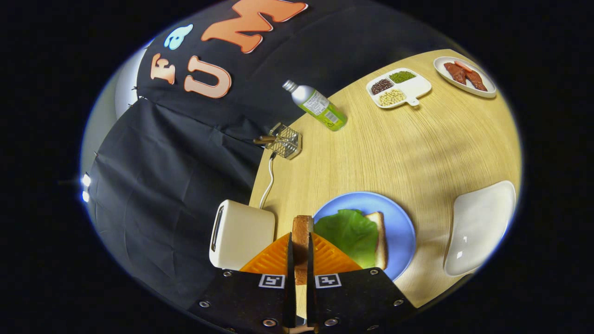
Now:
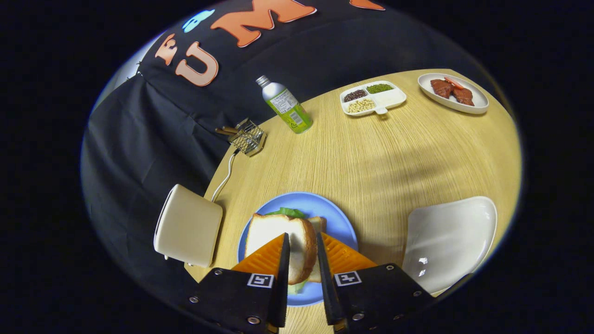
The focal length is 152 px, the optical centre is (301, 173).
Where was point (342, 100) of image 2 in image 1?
[370, 92]
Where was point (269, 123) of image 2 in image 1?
[299, 122]
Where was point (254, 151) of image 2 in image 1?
[294, 154]
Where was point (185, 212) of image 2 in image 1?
[240, 224]
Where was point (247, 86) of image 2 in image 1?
[267, 90]
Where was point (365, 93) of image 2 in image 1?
[391, 82]
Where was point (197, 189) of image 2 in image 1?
[242, 199]
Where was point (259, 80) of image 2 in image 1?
[285, 85]
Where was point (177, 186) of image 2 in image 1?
[226, 200]
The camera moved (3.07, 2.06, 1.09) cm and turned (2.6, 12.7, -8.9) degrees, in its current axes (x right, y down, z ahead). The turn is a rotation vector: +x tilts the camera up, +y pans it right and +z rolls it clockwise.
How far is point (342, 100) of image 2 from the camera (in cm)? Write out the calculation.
Match in image 1: (370, 92)
Lens distortion: too large to triangulate
Estimated depth ≈ 36.0 cm
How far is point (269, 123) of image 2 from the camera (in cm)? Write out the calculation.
Match in image 1: (299, 122)
Lens distortion: too large to triangulate
Estimated depth ≈ 60.5 cm
